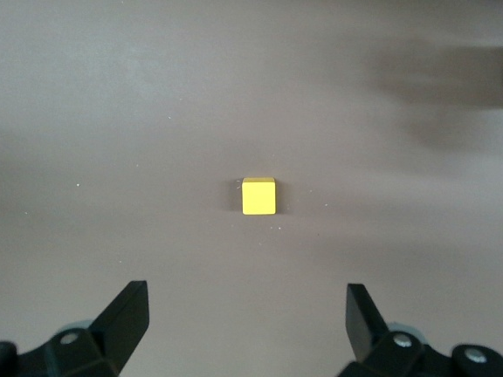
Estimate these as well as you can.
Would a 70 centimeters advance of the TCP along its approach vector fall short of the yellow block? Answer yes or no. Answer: No
